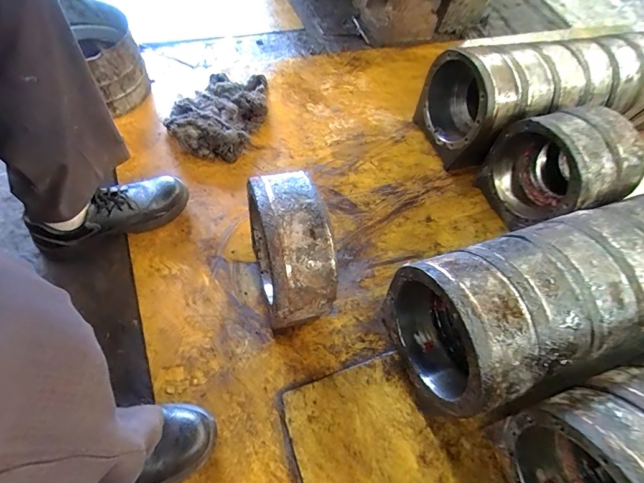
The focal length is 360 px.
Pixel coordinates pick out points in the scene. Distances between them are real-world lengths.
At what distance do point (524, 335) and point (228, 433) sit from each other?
1.472 feet

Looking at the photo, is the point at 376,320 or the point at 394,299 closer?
the point at 394,299

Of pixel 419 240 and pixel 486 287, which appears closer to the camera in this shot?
pixel 486 287

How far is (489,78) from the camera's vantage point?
67.4 cm

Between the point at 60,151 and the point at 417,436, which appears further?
the point at 417,436

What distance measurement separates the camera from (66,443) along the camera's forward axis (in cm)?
16.5

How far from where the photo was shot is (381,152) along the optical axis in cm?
85.4

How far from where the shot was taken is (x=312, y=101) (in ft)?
2.918

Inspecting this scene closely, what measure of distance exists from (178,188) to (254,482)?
51.8 centimetres

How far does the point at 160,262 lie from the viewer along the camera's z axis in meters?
0.662

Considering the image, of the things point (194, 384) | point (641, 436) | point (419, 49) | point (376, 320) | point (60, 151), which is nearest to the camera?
point (641, 436)

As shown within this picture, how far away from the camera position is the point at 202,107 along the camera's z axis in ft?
2.603

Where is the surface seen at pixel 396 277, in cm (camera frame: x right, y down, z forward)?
(12.1, 5.8, 57.8)

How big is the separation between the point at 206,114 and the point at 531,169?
2.342 feet

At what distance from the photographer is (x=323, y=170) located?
32.08 inches

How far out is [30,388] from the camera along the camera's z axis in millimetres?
146

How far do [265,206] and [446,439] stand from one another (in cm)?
47.8

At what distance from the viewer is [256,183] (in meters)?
0.518

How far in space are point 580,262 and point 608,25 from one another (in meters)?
1.225

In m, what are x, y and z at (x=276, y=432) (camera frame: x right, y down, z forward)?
(-0.071, 0.299, 0.561)

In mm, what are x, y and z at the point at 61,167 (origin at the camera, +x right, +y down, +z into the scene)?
(-366, -104, 501)

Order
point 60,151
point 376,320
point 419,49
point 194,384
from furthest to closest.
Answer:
point 419,49 → point 376,320 → point 194,384 → point 60,151

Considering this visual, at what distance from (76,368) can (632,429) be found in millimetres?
556
